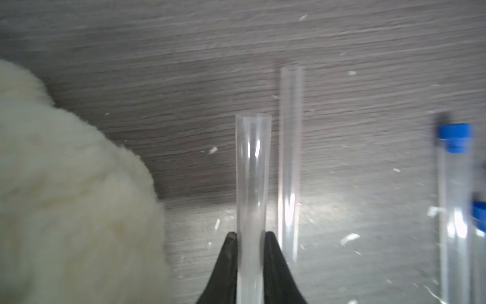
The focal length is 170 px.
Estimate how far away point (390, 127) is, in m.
0.13
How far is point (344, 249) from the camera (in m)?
0.14
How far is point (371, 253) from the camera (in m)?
0.14
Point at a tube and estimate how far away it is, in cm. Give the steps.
Pixel: (292, 72)
Opposite edges: (279, 164), (300, 165)
Span in pixels = √((300 − 279)² + (165 − 164)²) = 21 px
True span ≈ 1.7 cm
Distance from the camera = focal length × true span / span in pixels = 170 × 1.7 / 21 = 13.8 cm
